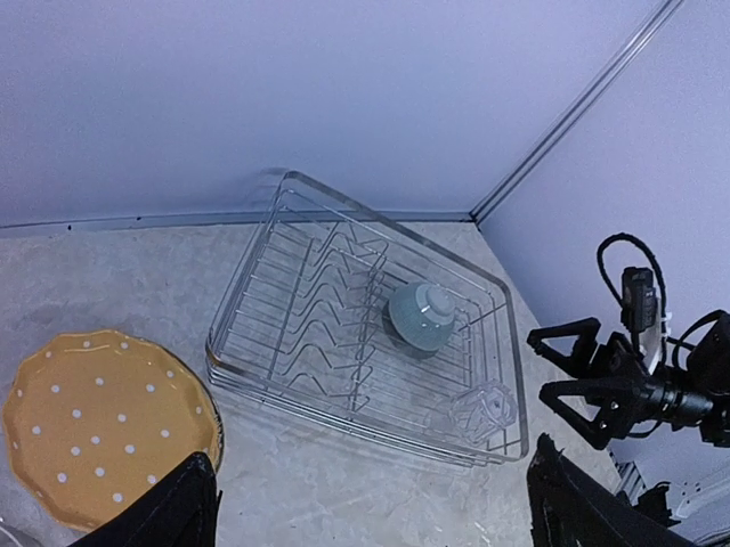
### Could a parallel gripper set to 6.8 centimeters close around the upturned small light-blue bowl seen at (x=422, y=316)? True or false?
false

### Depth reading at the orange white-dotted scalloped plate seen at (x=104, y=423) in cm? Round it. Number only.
28

